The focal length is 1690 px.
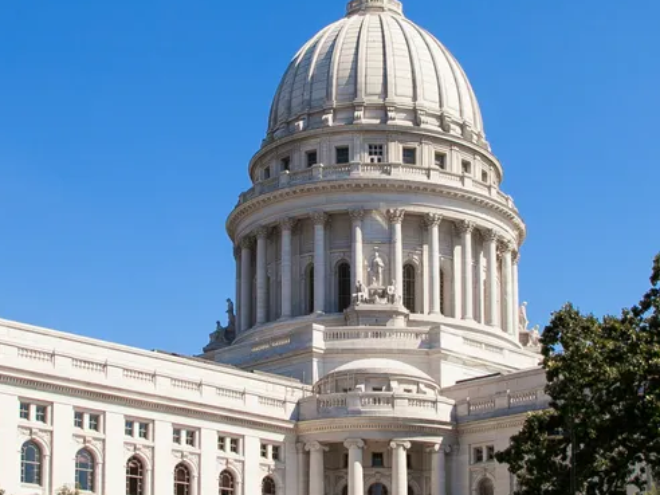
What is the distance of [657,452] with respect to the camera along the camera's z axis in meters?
55.8

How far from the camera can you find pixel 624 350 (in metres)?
56.7

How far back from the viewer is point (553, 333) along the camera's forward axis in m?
59.4

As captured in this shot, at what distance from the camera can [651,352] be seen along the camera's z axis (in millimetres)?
55215

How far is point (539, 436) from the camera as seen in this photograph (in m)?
58.8

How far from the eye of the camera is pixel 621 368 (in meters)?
55.4

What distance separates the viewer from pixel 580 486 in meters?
57.7

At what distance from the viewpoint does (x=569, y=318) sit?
58929 millimetres

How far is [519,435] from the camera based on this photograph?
192 feet
